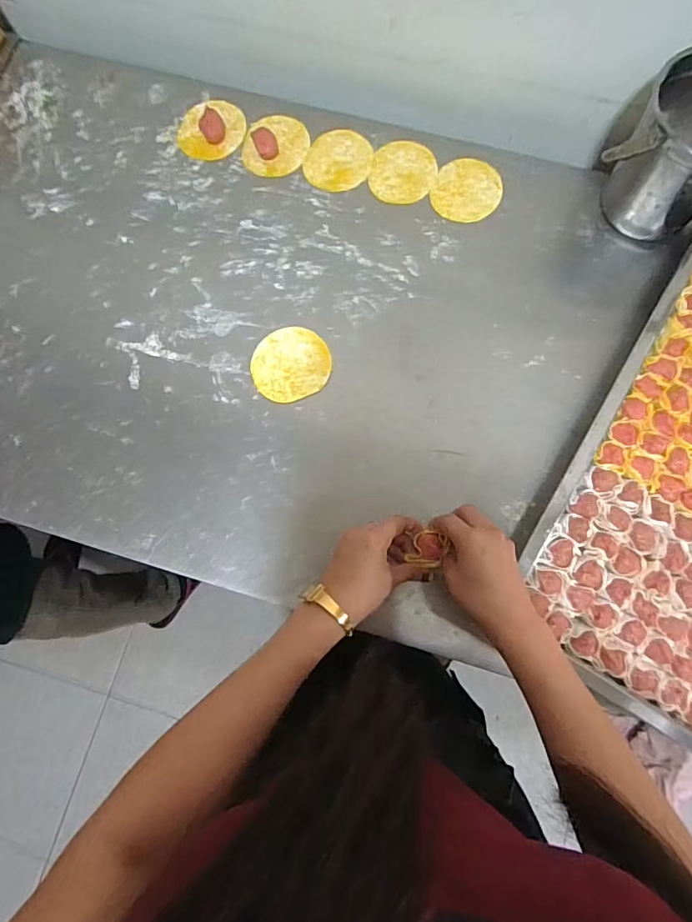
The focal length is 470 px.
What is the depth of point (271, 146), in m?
0.59
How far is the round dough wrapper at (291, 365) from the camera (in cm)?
54.4
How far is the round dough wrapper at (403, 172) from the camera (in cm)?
59.2
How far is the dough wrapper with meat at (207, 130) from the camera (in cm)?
60.4
